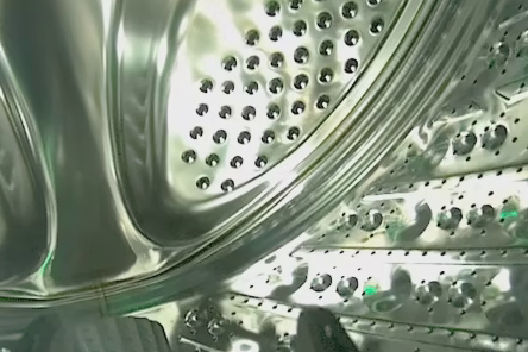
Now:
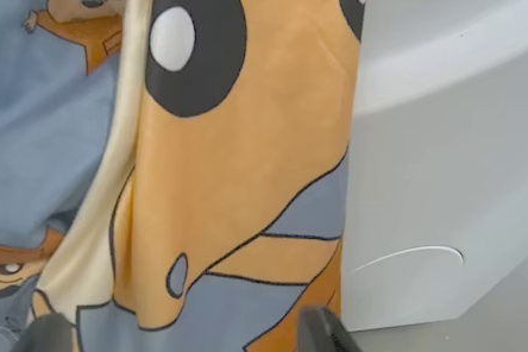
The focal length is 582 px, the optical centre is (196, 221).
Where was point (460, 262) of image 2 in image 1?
out of view
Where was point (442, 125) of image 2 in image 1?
out of view
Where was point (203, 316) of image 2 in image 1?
out of view
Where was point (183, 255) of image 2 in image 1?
out of view
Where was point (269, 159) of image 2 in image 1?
out of view
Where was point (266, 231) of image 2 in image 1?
out of view
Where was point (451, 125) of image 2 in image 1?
out of view
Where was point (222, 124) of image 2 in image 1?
out of view
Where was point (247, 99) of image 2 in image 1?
out of view
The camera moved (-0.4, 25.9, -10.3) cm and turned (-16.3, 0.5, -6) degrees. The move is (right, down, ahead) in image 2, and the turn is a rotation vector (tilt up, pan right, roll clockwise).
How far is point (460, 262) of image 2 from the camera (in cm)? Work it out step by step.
In image 1: out of view, so can't triangulate
Estimated depth ≈ 39.0 cm
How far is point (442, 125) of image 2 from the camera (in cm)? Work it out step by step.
In image 1: out of view, so can't triangulate
Estimated depth ≈ 25.6 cm
